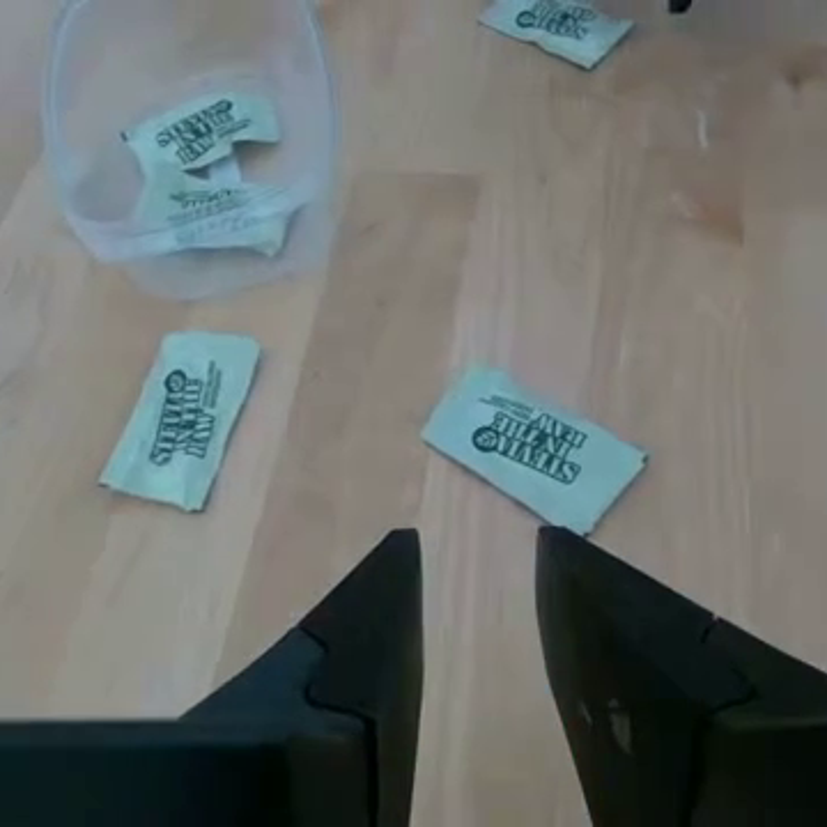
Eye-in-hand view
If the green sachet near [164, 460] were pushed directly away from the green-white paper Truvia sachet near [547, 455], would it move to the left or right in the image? left
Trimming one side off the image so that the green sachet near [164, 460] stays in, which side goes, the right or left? right
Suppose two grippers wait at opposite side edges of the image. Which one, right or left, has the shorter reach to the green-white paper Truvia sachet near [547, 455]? right
